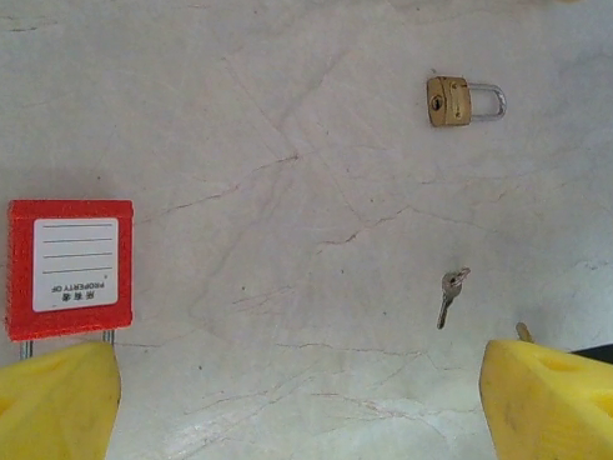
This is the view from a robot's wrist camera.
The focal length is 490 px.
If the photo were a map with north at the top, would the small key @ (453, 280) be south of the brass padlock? Yes.
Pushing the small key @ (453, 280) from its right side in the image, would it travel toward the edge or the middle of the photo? The middle.
